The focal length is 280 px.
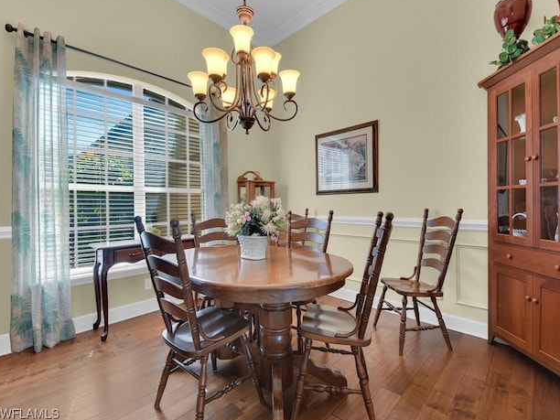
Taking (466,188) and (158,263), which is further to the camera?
(466,188)

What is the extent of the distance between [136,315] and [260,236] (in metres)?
2.02

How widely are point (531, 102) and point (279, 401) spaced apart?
237 cm

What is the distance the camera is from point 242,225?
1736 mm

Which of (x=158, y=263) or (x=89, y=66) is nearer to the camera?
(x=158, y=263)

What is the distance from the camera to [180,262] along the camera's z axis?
1217 millimetres

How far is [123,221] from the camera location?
300cm

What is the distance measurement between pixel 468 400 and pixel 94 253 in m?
3.25

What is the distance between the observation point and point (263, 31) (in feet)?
13.0

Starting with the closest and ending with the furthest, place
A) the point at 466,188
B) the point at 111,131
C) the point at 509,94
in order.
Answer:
the point at 509,94 → the point at 466,188 → the point at 111,131

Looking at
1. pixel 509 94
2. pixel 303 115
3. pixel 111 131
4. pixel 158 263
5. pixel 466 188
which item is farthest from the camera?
pixel 303 115

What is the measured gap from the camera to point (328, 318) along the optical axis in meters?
1.66

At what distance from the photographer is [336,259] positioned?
1.86 meters

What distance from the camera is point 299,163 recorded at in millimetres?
3901

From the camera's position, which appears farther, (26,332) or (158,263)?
(26,332)

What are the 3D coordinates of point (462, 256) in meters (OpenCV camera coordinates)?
(1.62, 0.41, 2.48)

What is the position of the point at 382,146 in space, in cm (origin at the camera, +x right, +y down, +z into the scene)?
(111, -68, 299)

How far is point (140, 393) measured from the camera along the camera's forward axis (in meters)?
1.72

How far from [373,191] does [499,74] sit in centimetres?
143

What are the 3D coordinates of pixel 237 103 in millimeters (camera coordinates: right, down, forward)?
(-327, -819, 2155)

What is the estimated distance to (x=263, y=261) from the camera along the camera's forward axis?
1.82 metres

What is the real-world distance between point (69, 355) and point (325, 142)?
325 centimetres

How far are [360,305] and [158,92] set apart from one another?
10.1 ft
